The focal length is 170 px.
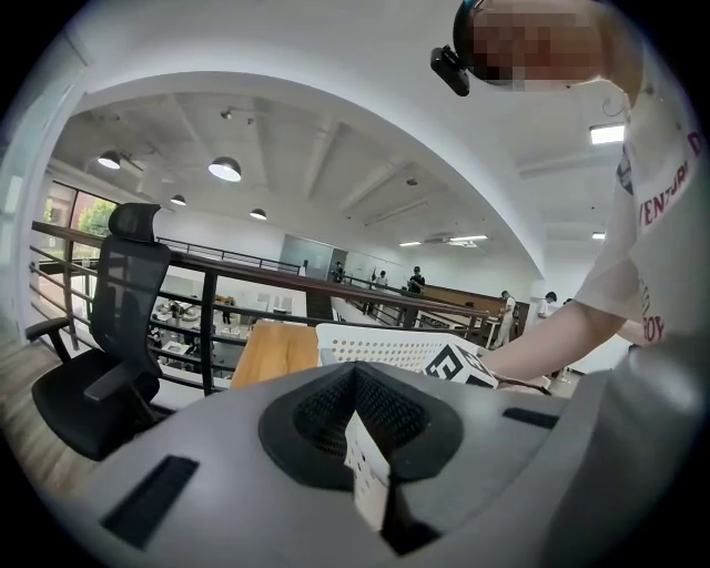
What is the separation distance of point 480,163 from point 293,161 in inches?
168.06

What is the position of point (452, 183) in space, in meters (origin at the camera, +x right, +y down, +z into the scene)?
(0.954, -0.947, 1.341)

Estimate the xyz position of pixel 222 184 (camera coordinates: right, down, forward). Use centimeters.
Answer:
(-456.5, -339.0, 446.8)

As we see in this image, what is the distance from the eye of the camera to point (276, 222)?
18.746ft

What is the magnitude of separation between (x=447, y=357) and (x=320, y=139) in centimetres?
421.2

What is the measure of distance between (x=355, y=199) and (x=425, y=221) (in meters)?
2.390

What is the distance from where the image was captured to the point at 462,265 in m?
5.158

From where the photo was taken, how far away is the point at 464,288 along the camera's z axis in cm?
498.8

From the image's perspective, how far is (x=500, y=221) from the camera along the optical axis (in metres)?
1.622

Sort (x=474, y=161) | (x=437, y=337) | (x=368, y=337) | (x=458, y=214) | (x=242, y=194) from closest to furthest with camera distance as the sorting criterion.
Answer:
(x=368, y=337), (x=437, y=337), (x=474, y=161), (x=458, y=214), (x=242, y=194)

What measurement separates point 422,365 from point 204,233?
7.381 metres

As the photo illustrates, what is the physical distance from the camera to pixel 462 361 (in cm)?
17.8

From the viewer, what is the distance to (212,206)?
4692mm

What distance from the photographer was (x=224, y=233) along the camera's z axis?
5.121 meters

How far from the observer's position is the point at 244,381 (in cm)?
33.8

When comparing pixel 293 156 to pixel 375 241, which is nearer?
pixel 293 156

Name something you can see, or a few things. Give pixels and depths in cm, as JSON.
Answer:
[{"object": "dark railing", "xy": [223, 267], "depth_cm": 67.9}]

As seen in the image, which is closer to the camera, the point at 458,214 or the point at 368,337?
the point at 368,337
